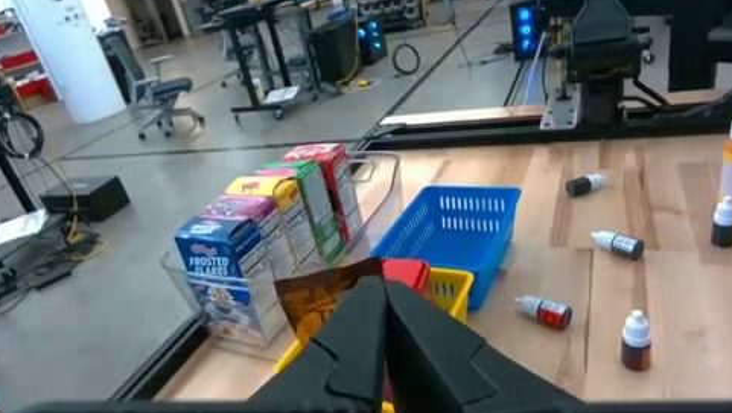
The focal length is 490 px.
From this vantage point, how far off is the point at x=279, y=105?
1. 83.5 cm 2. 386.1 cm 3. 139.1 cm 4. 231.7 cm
2
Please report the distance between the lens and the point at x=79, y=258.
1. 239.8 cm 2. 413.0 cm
1
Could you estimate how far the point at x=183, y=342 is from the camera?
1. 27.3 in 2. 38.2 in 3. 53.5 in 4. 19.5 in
4
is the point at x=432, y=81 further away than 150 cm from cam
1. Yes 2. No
1
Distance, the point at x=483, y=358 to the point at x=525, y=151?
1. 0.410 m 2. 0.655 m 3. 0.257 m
2
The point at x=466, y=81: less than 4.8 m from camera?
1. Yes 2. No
1
